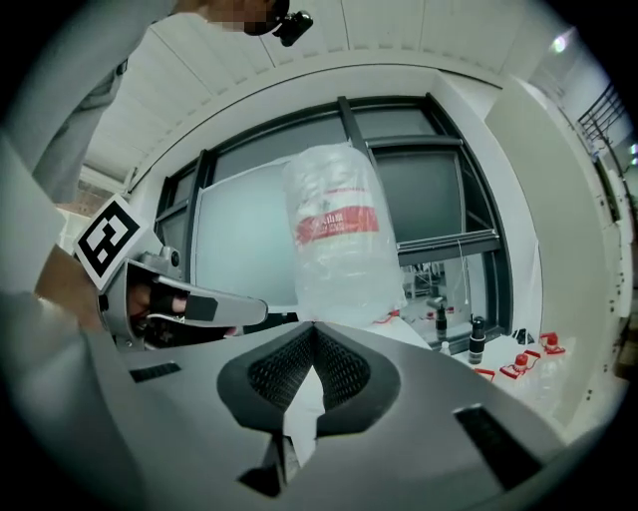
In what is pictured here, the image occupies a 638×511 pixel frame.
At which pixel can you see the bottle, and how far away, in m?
[339,231], 0.286 m

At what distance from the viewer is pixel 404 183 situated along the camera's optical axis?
0.962 m

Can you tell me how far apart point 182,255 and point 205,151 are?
131.7cm

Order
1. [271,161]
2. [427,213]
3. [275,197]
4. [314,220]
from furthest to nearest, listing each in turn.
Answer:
[271,161] → [275,197] → [427,213] → [314,220]

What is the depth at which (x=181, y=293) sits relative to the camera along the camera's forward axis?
0.098m

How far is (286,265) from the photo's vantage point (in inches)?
40.49

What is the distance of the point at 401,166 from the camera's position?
3.201 ft

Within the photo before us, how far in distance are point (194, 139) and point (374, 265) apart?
7.495ft

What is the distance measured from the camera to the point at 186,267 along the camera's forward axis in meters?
1.180

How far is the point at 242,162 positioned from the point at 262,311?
5.855 ft

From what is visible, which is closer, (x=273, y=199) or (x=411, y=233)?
(x=411, y=233)

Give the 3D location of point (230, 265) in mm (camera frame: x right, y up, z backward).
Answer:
(-720, -118, -1149)

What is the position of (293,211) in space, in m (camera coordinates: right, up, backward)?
(-0.059, 0.100, -0.361)

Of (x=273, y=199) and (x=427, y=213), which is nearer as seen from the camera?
(x=427, y=213)

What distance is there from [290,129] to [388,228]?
64.59 inches

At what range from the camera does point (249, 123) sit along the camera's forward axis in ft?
4.104

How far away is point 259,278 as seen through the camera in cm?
106.9

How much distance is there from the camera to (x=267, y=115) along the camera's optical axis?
3.939 ft
